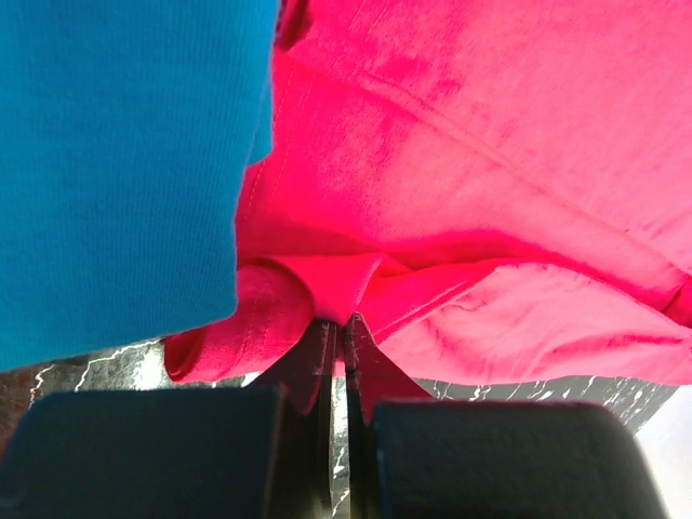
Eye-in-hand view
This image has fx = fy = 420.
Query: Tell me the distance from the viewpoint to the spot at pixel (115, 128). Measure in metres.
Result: Roughly 0.064 m
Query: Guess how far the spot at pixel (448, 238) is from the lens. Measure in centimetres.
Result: Roughly 19.2 cm
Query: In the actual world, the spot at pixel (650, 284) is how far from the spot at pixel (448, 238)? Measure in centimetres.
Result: Roughly 23.2 cm
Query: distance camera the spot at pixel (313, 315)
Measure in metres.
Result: Roughly 0.150 m
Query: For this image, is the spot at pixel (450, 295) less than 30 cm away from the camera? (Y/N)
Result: Y
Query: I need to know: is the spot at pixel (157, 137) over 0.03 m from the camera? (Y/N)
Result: Y
